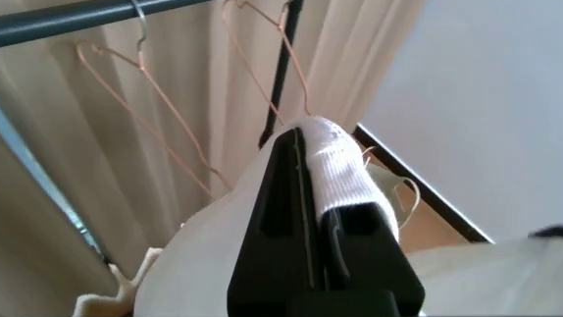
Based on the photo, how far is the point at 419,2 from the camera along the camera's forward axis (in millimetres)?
1254

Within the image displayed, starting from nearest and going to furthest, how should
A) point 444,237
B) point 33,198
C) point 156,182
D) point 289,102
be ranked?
point 33,198 < point 156,182 < point 289,102 < point 444,237

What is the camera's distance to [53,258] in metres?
0.88

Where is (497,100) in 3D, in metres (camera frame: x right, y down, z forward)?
(0.837, -0.224, 1.229)

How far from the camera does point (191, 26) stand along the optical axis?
2.104ft

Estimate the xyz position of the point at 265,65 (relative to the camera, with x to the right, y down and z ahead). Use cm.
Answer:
(-4.5, -26.2, 90.1)

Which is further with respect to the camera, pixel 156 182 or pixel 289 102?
pixel 289 102

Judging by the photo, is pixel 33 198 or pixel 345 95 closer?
pixel 33 198

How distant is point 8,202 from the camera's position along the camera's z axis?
0.65m

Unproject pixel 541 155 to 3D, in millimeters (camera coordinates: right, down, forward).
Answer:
(984, -11, 1201)

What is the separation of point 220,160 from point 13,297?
668 millimetres

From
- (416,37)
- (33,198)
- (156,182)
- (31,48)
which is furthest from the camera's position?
(416,37)

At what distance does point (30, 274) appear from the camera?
2.861 feet

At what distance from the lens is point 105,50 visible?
53.7 cm

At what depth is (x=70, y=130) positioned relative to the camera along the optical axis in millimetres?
632

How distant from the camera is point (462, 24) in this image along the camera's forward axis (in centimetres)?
119.7

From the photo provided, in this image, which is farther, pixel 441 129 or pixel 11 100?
pixel 441 129

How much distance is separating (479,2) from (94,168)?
1.34 meters

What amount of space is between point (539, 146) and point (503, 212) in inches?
14.25

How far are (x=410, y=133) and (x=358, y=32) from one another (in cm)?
67.4

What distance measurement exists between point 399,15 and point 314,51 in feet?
1.64

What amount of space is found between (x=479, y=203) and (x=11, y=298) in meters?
1.75

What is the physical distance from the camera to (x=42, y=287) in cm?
93.9
